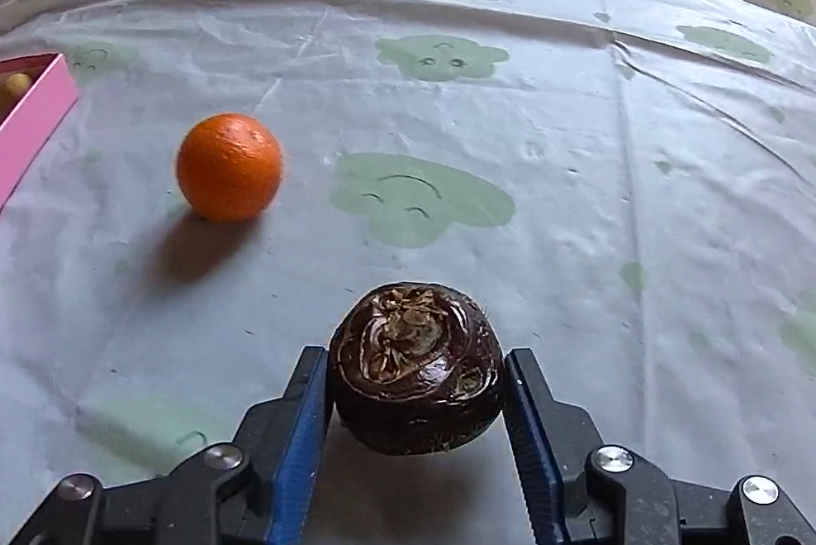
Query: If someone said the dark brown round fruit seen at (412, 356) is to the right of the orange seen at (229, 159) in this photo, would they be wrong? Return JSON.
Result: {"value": "no"}
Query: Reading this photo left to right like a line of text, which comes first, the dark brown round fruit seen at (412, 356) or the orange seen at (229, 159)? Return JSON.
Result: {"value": "the orange"}
